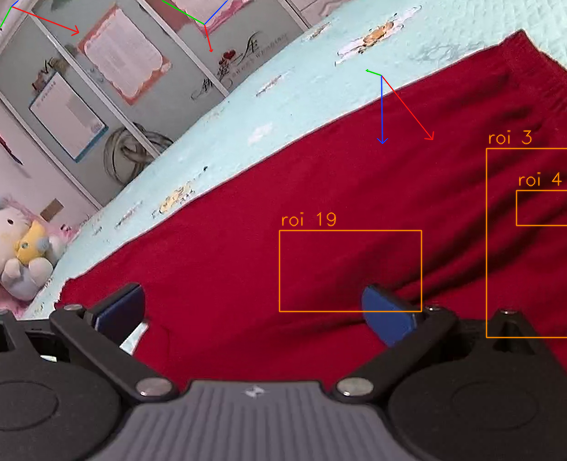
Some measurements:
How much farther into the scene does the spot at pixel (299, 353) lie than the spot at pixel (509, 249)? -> Approximately 4 cm.
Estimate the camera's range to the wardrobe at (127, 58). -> Approximately 198 cm.
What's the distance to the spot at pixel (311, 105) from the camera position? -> Approximately 47 cm.
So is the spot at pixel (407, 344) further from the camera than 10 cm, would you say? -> Nope.
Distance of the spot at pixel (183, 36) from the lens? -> Approximately 193 cm.
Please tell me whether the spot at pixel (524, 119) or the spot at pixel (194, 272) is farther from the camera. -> The spot at pixel (194, 272).
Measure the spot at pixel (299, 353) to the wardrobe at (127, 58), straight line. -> Approximately 246 cm.
